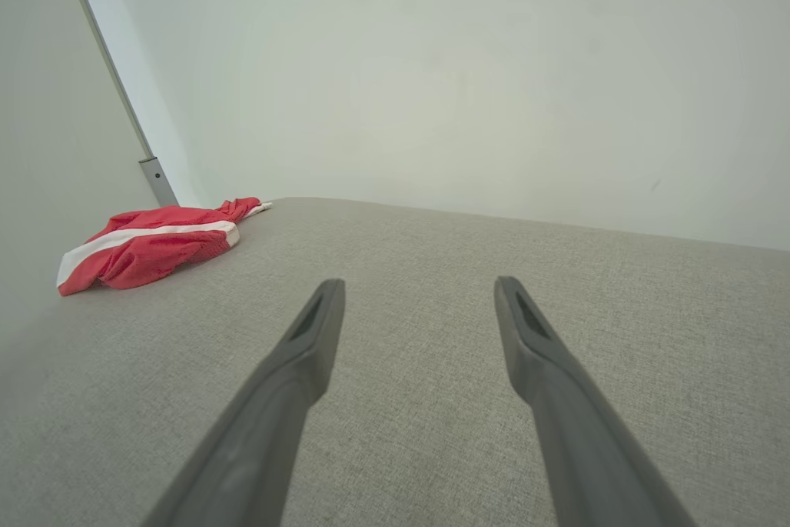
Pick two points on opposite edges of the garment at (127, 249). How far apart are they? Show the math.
Actual size ~ 20.6 cm
Edge pixels: (61, 260), (238, 233)
Apparent size = sqrt((238 - 61)**2 + (260 - 233)**2) = 179 px
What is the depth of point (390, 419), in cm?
20.7
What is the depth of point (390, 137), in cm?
66.4
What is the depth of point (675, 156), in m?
0.464
